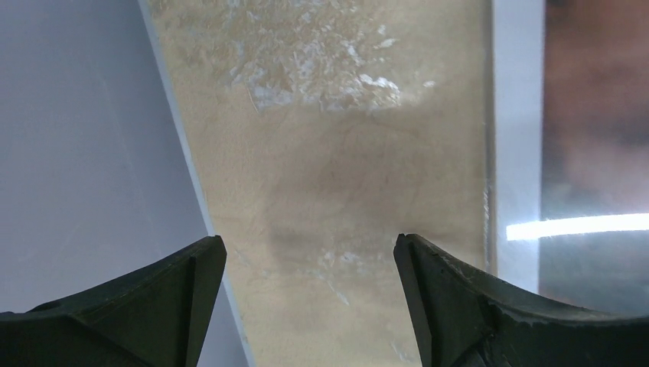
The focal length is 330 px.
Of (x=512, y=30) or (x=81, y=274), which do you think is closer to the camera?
(x=512, y=30)

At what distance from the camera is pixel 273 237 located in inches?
7.39

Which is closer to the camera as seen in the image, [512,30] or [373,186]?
[512,30]

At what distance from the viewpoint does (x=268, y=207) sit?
183 mm

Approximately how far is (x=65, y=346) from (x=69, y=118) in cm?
14.5

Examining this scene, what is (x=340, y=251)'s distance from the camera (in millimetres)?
176

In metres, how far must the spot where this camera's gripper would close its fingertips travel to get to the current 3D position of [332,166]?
0.039

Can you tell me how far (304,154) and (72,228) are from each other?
122 mm

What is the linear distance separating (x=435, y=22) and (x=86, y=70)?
176mm

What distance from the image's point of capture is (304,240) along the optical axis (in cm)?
18.1

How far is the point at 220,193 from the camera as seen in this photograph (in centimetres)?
19.1

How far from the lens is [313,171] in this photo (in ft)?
0.547

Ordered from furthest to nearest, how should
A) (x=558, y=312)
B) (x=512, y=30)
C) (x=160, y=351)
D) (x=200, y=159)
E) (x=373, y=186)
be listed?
(x=200, y=159) → (x=373, y=186) → (x=512, y=30) → (x=160, y=351) → (x=558, y=312)

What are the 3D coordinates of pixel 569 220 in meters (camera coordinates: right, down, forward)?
(0.098, 0.014, 0.133)

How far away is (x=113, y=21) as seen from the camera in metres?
0.178

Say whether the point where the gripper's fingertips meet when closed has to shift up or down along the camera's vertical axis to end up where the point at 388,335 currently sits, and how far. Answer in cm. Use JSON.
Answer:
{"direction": "down", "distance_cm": 5.8}

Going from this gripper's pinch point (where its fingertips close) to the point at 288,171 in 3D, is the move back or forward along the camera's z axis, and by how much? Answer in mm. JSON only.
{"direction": "forward", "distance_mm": 23}

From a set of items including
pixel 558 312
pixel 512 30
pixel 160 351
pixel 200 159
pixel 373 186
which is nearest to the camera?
pixel 558 312

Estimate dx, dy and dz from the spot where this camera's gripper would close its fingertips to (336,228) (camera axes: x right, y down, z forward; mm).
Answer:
(11, -3, 24)

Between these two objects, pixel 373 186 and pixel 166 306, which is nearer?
pixel 166 306

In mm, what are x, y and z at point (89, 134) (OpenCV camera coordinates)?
(-127, -27, 172)

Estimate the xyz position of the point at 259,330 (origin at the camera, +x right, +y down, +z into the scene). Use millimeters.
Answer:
(-46, 95, 216)

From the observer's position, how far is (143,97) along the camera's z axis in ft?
0.620

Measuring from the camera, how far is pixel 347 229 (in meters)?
0.170

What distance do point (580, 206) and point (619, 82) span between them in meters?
0.047

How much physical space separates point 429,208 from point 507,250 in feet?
0.125

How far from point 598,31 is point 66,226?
0.238 metres
